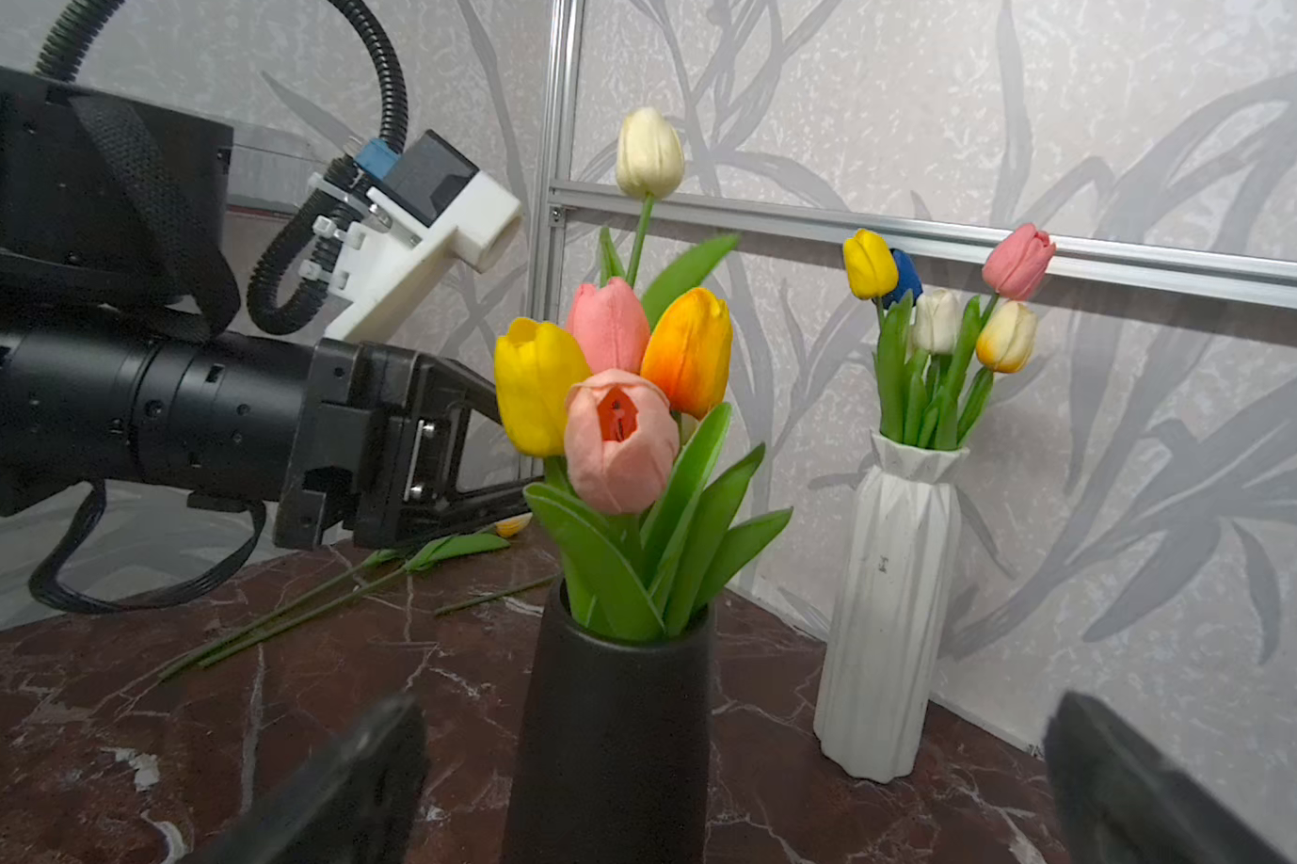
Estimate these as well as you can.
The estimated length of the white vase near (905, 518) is 0.240 m.
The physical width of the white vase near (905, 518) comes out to 0.076 m.
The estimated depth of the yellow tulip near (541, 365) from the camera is 0.207 m.
